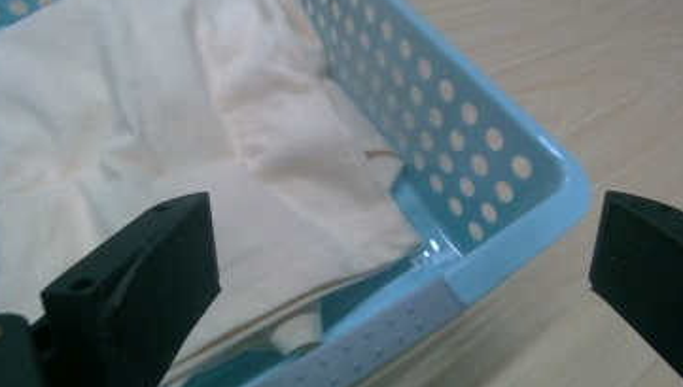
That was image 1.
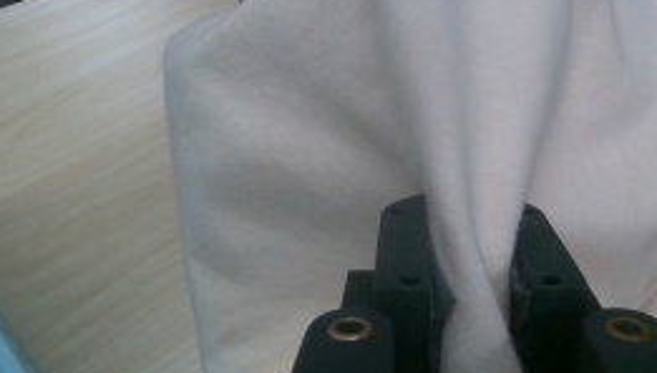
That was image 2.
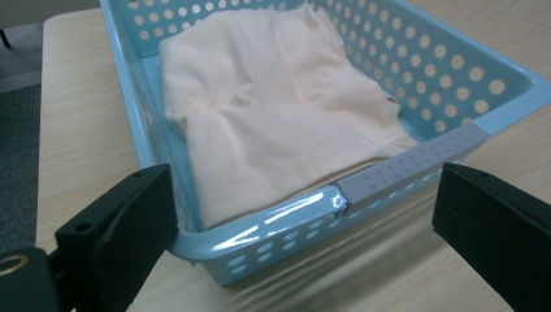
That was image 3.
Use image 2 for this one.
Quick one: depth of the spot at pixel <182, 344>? 29.2 centimeters
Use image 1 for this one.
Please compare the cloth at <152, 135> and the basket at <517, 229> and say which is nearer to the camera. The basket
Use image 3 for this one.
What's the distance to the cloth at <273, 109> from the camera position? 21.6 centimeters
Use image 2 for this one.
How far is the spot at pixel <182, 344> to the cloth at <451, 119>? 23.9 centimeters
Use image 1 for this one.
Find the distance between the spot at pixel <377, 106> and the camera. 22.0 centimeters
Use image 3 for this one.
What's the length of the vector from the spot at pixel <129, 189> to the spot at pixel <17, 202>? 116.5 centimeters
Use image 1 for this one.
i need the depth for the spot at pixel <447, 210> 19.9 centimeters
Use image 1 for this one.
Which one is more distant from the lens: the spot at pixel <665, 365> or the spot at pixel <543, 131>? The spot at pixel <665, 365>
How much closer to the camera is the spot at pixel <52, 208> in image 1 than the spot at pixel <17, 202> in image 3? 72.9 centimeters
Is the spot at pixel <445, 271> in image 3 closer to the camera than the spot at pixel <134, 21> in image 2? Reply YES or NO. YES
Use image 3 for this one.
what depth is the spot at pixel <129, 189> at 7.2 centimeters
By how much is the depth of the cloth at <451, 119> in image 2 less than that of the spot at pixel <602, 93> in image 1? 18.9 centimeters
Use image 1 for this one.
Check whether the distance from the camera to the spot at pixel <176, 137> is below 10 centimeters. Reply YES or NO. NO
